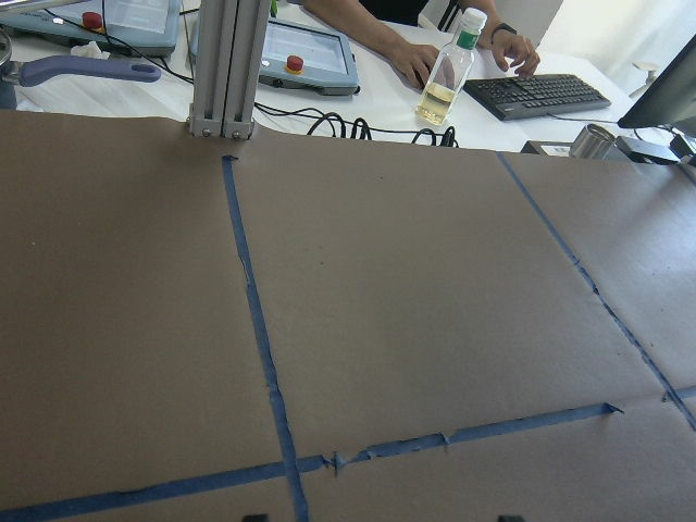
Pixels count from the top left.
**Question:** From the camera, how far is the bottle at pixel x=448, y=76 (mm)? No need to be exact. Format: JSON
**Answer:** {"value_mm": 894}

**Question:** How far apart, point to point, are the bottle at pixel x=448, y=76 and the spot at x=361, y=377 (mm)? No need to be exact. Format: JSON
**Answer:** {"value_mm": 663}

**Question:** delta depth the keyboard at pixel x=545, y=97 vs the spot at x=361, y=377 (mm)? No need to be exact. Format: JSON
**Answer:** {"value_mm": 715}

**Question:** Could you work out the distance between the spot at x=593, y=451 and the keyboard at pixel x=545, y=97 (mm)? No need to be exact. Format: JSON
**Answer:** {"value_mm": 910}

**Question:** In this picture, how far from the camera is the spot at x=620, y=220 (mm)? No need to be exact. Format: JSON
**Answer:** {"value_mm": 708}

**Question:** Depth comparison between the spot at x=593, y=348 and the spot at x=319, y=485: which is farther? Format: JSON
**Answer:** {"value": "spot at x=593, y=348"}

**Question:** What's nearer the camera in this picture, the spot at x=634, y=222 or the spot at x=179, y=385? Format: JSON
**Answer:** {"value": "spot at x=179, y=385"}

**Question:** Give me the range from the camera to the spot at x=593, y=451. Use mm. No need to be exact. Format: JSON
**Answer:** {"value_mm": 426}

